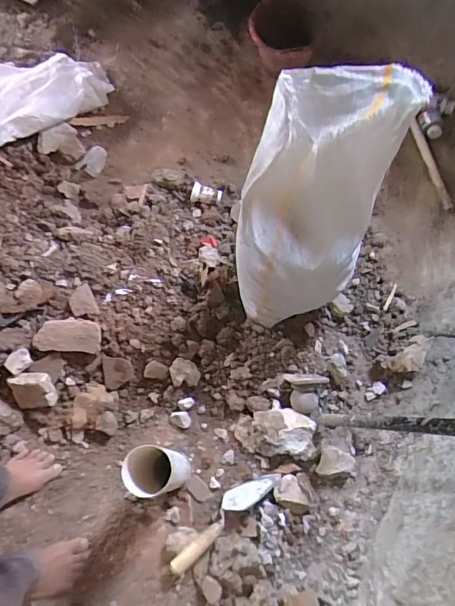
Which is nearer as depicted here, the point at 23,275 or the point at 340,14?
the point at 23,275

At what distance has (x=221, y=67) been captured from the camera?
4.215 feet

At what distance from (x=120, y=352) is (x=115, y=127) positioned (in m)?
0.660

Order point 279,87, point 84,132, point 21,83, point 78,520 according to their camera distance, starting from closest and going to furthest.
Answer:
point 279,87
point 78,520
point 21,83
point 84,132

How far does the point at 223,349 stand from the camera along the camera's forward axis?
1113mm

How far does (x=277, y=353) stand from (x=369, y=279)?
31.0 cm

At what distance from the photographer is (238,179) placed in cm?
122.1

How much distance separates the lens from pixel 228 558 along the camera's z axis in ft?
3.100

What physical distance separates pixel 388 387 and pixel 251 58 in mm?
946

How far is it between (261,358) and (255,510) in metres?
0.345

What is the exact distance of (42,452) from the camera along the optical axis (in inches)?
41.10

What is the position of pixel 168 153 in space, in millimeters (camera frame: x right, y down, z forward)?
(-166, -421, 1259)

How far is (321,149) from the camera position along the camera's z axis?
78.2 centimetres

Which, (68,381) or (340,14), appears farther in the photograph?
(340,14)

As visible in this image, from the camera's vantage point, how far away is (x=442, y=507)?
771 mm

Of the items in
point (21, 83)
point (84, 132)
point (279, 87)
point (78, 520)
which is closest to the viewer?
point (279, 87)

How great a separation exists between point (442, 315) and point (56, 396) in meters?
0.951

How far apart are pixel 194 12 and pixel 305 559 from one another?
1.408 m

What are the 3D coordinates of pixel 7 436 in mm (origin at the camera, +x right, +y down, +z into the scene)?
(-510, 311, 1037)

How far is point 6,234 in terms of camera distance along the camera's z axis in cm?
111.8

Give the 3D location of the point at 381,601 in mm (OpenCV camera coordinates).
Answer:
(278, 540, 806)

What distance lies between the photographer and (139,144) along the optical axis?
4.256ft

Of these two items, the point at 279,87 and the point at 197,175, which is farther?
the point at 197,175
